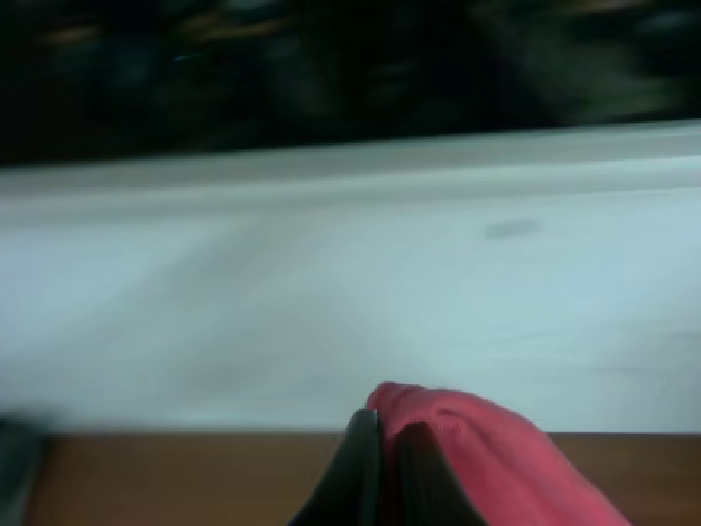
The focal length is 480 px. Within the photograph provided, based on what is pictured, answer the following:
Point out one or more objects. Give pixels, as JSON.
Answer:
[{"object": "red fabric", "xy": [508, 460]}]

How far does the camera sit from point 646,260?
1.302 ft

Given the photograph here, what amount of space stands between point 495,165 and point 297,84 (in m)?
0.18

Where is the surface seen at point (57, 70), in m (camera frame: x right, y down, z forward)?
(-0.257, -0.170, 0.435)

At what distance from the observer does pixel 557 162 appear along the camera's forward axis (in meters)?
0.36

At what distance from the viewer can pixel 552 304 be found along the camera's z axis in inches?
17.52

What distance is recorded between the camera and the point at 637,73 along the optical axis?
35.4 cm

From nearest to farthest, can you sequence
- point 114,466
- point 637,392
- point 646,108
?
point 646,108 → point 637,392 → point 114,466

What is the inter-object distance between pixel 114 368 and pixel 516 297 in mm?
488

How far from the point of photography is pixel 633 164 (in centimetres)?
34.8

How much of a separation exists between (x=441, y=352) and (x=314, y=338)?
140mm

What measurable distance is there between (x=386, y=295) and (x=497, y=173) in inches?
6.43

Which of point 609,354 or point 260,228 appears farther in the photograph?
point 609,354

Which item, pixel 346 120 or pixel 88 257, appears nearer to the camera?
pixel 346 120

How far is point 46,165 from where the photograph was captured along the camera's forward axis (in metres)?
0.48

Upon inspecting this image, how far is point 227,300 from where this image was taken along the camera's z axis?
0.50 m

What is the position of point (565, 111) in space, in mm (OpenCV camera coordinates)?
(176, -123, 372)

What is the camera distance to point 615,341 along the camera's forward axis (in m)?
0.47
